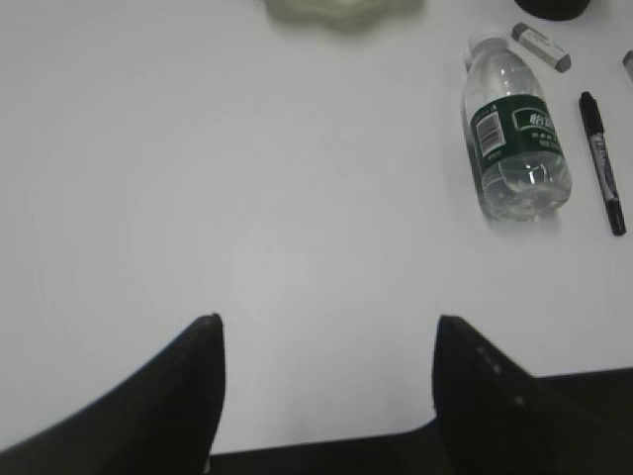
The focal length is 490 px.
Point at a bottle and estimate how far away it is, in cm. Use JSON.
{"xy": [524, 173], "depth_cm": 34.3}
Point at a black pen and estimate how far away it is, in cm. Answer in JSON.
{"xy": [591, 119], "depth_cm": 41.8}
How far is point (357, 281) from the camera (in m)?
0.351
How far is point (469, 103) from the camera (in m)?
0.399
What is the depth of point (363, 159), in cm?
40.4
